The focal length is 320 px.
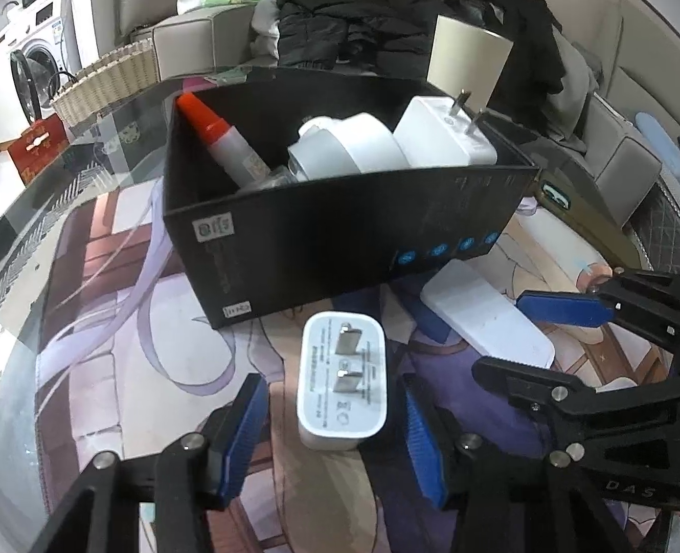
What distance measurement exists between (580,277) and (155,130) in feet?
1.40

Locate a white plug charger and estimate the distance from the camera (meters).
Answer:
(341, 385), 0.091 meters

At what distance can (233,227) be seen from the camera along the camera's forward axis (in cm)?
9.7

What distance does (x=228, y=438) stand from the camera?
7.3 cm

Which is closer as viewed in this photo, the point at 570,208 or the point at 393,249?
the point at 393,249

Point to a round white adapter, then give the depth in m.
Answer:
[348, 151], 0.124 m

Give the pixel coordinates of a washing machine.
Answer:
(38, 71)

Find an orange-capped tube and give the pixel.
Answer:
[216, 128]

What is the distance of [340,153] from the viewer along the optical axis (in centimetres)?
12.4

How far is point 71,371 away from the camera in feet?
0.37

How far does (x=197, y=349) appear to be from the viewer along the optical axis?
133 millimetres

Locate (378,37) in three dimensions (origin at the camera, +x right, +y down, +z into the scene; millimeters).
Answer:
(100, -614, 625)

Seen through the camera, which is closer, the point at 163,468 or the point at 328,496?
the point at 163,468

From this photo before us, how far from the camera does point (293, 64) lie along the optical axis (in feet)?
1.85

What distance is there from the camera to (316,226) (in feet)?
0.37

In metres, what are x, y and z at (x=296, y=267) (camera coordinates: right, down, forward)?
(-0.018, -0.004, 0.127)

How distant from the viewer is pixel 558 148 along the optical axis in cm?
38.2

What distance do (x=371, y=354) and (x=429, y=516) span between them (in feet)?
0.26

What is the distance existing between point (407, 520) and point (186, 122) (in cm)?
22.4

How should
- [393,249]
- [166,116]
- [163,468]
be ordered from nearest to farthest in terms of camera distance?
[163,468] < [393,249] < [166,116]

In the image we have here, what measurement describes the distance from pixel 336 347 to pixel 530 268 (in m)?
0.17
